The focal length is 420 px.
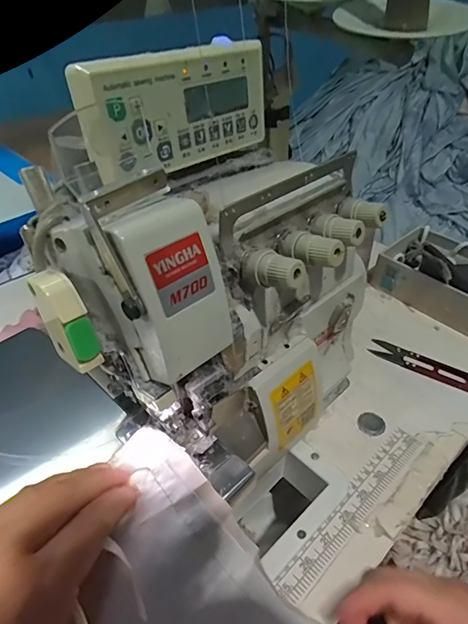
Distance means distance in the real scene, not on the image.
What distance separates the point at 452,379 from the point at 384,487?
0.157 meters

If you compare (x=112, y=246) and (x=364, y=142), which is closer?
(x=112, y=246)

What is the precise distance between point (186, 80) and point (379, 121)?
70.45 inches

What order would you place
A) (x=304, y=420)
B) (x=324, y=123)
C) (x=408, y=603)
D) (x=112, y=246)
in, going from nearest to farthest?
1. (x=112, y=246)
2. (x=408, y=603)
3. (x=304, y=420)
4. (x=324, y=123)

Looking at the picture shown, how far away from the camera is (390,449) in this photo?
14.93 inches

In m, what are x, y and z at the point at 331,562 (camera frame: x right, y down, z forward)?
(0.074, 0.191, 0.307)

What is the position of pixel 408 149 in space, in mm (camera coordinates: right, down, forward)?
(719, -665, 1743)

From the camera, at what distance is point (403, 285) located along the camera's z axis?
530 millimetres

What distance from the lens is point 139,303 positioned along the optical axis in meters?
0.199

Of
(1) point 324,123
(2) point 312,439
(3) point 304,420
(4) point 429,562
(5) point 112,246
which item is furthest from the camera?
(1) point 324,123

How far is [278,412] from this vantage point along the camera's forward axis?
318 mm

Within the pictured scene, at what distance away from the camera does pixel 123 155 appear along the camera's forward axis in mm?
271

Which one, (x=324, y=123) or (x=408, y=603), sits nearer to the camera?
(x=408, y=603)

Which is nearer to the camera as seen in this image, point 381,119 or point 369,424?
point 369,424

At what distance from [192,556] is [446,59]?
2061 mm

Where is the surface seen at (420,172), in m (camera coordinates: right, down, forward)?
(0.775, -0.577, 1.757)

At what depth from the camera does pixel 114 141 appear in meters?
0.265

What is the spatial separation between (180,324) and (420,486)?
273 millimetres

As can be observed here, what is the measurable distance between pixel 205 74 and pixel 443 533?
756 mm

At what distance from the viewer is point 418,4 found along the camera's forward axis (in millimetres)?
381

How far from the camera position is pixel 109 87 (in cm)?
25.3

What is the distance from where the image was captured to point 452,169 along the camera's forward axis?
5.676ft

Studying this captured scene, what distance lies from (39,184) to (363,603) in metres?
0.317
